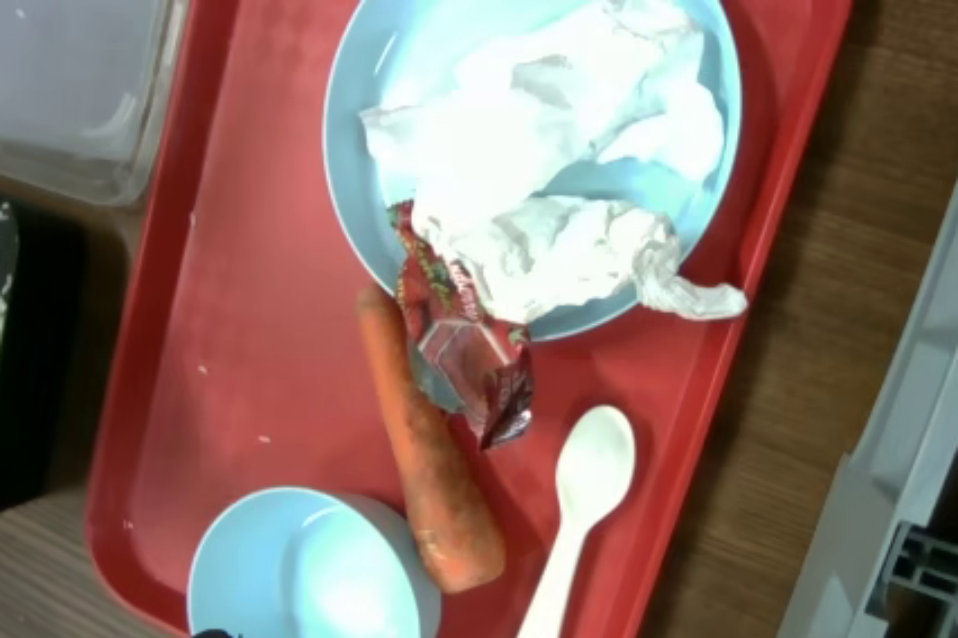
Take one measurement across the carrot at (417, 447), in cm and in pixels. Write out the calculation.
Actual size ≈ 13.2 cm
Endpoints: (358, 319), (480, 585)
Size in pixels = √((480 - 358)² + (585 - 319)²) = 293 px
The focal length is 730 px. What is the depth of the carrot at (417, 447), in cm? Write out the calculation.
Distance = focal length × actual size / size in pixels = 730 × 13.2 / 293 = 32.9 cm
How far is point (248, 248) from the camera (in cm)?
36.7
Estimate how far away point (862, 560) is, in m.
0.22
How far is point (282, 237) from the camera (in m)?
0.36
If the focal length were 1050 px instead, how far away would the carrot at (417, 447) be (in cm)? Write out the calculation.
Distance = focal length × actual size / size in pixels = 1050 × 13.2 / 293 = 47.3 cm
